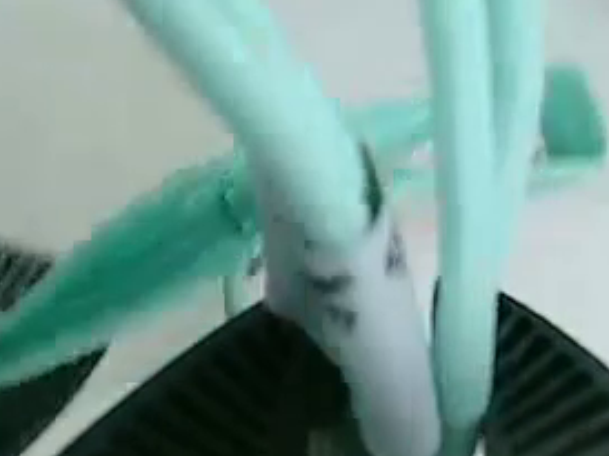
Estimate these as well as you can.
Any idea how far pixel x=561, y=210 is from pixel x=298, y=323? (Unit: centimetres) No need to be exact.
35 centimetres
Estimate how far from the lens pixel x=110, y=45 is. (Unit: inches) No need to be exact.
17 inches
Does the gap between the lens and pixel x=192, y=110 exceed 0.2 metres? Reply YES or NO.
YES
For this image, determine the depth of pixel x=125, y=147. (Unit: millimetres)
414 millimetres
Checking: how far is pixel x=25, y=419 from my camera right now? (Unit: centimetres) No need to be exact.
25 centimetres
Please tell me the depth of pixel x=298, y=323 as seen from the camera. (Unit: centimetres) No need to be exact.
12 centimetres
